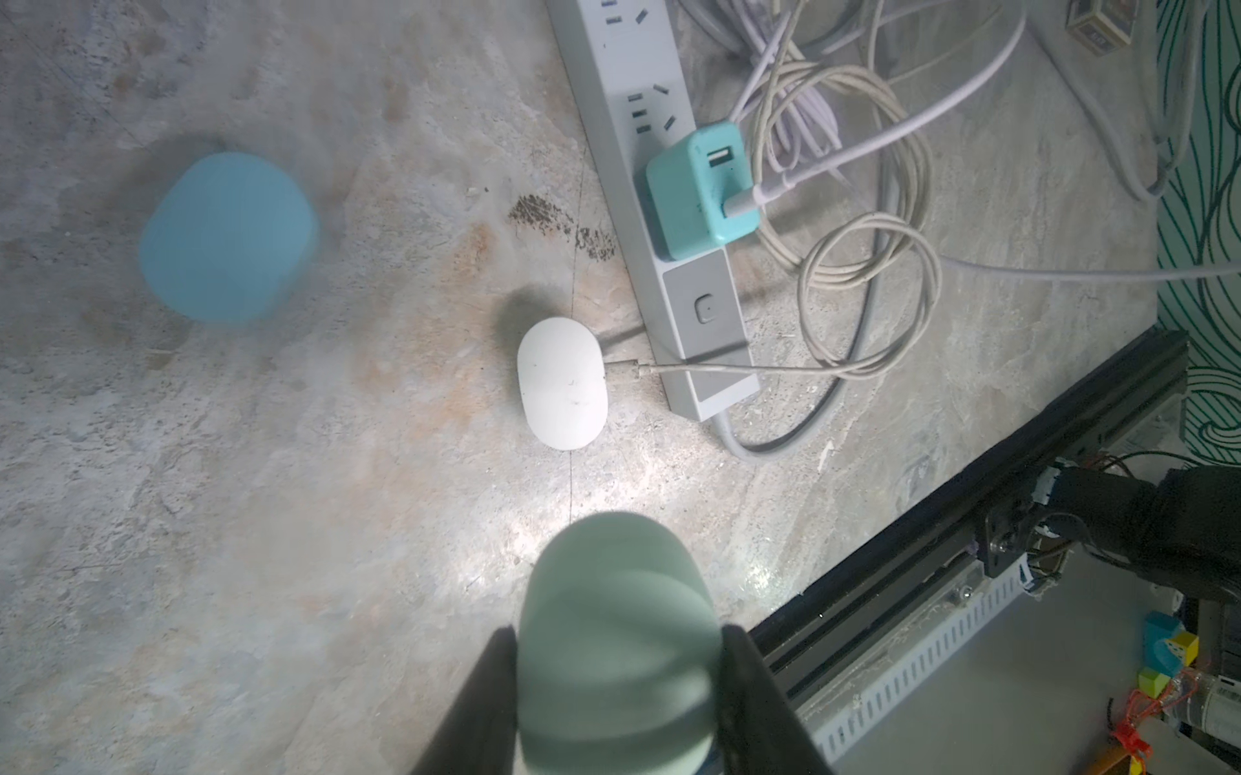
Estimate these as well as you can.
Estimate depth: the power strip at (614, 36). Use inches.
approx. 7.6 inches
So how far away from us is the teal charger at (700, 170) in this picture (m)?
approx. 0.165 meters
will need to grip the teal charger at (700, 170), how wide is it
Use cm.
approx. 4.1 centimeters
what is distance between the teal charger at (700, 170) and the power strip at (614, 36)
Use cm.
approx. 8.0 centimeters
